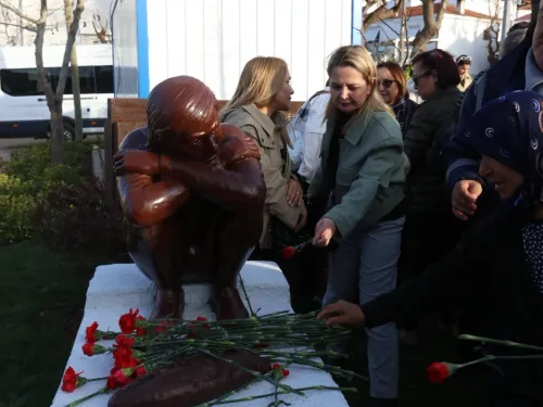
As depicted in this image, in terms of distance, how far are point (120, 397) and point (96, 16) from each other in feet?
67.1

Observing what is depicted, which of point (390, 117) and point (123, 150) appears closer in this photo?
point (123, 150)

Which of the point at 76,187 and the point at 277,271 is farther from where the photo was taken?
the point at 76,187

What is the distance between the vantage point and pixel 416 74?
425 centimetres

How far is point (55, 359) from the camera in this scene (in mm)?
4280

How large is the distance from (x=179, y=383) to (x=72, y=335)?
3.02 meters

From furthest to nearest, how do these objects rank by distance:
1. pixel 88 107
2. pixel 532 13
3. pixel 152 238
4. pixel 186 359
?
pixel 88 107 → pixel 532 13 → pixel 152 238 → pixel 186 359

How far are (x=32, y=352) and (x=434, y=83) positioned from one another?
10.7 ft

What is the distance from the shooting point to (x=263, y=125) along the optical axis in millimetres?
3376

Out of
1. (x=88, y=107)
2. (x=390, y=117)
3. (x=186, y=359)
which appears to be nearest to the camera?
(x=186, y=359)

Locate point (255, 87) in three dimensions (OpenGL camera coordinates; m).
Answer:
(-0.09, 0.63, -3.47)

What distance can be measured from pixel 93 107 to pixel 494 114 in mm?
17854

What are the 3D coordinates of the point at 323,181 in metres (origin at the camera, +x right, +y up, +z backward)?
(0.28, 0.12, -3.42)

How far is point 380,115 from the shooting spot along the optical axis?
304 centimetres

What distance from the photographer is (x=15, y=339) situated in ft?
15.0

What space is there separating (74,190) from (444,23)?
83.5 feet

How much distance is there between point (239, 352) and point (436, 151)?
2284 millimetres

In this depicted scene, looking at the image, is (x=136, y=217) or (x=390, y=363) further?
(x=390, y=363)

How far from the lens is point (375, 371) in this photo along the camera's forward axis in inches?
127

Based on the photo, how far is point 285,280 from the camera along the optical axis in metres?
2.91

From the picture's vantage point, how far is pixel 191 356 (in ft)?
6.73

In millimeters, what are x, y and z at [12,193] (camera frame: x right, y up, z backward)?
(-3235, 122, -8095)

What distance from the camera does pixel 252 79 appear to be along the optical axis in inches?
137
